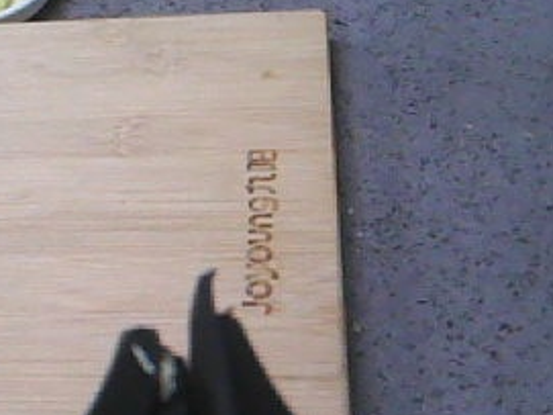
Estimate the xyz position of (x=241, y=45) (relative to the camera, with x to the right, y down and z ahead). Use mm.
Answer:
(-13, -62, 382)

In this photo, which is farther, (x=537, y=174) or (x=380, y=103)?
(x=380, y=103)

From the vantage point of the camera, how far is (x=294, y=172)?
0.329 metres

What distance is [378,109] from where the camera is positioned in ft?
1.237

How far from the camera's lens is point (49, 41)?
388mm

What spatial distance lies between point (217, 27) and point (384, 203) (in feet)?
0.338

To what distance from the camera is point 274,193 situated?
1.061ft

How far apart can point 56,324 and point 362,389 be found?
88 millimetres

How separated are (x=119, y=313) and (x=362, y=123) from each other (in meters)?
0.128

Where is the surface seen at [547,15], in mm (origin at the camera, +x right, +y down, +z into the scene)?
(109, -78, 417)

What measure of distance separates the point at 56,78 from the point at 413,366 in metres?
0.170

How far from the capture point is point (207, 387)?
0.320ft

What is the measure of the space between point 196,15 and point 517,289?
18.8 cm

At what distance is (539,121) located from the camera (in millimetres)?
370

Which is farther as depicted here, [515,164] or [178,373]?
[515,164]

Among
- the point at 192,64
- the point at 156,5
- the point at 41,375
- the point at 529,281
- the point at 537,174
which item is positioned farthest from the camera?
the point at 156,5

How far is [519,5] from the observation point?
1.390ft

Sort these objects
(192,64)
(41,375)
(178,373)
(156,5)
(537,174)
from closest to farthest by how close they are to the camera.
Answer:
(178,373)
(41,375)
(537,174)
(192,64)
(156,5)

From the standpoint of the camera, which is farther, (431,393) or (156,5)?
(156,5)

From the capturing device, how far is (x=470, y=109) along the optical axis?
0.375 m

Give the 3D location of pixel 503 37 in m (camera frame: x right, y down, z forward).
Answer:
(0.089, -0.067, 0.407)

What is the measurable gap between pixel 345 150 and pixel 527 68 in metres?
0.083

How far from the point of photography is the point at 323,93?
359 mm
